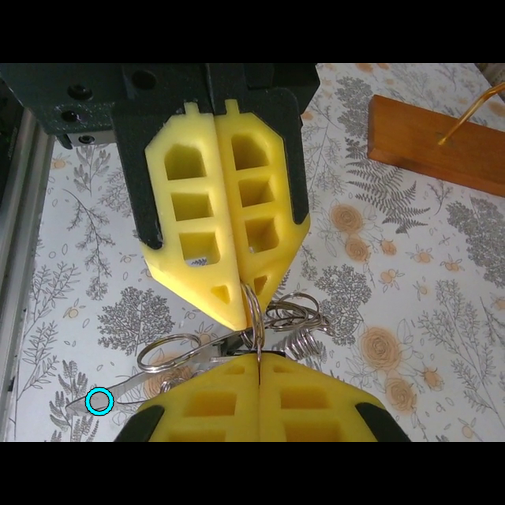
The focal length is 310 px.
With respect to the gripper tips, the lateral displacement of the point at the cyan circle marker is 120 millimeters to the left.
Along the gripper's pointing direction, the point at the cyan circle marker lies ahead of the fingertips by 95 millimeters.
